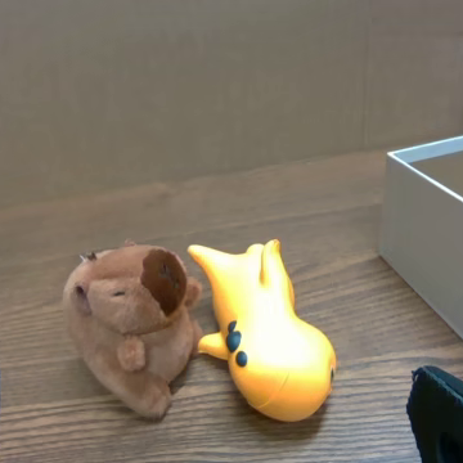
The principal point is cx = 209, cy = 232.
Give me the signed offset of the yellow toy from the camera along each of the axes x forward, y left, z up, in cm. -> (23.6, -3.8, -6.8)
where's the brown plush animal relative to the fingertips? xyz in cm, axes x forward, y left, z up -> (15.0, 4.4, -0.2)
